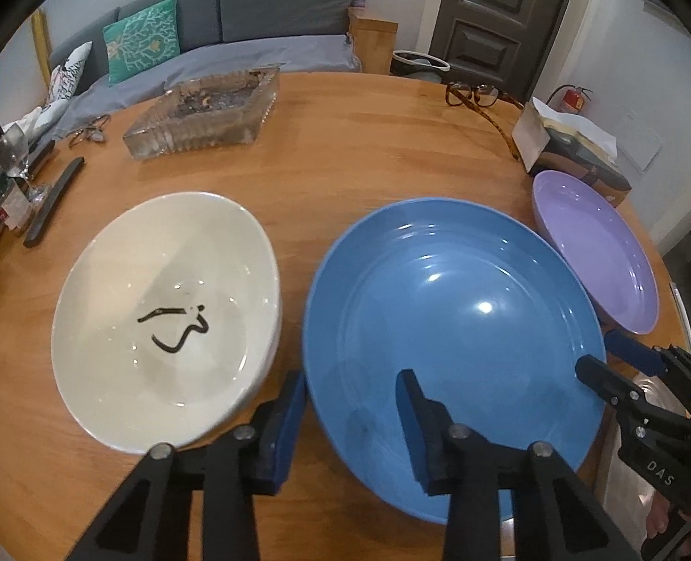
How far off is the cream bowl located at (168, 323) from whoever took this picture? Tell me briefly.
About 14.4 cm.
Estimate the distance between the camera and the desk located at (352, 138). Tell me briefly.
The desk located at (352, 138) sits about 26.5 cm away.
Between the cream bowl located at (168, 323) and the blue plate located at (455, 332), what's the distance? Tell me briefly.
About 16.9 cm, straight-line.
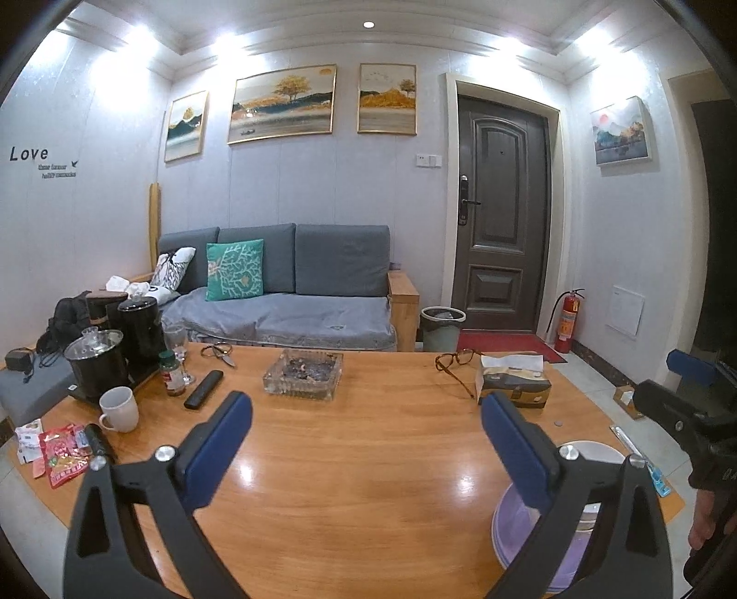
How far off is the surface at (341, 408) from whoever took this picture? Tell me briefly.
About 52.5 cm.
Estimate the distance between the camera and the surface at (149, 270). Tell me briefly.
The surface at (149, 270) sits about 179.6 cm away.
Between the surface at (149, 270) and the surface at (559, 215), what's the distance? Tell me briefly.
About 335.6 cm, straight-line.
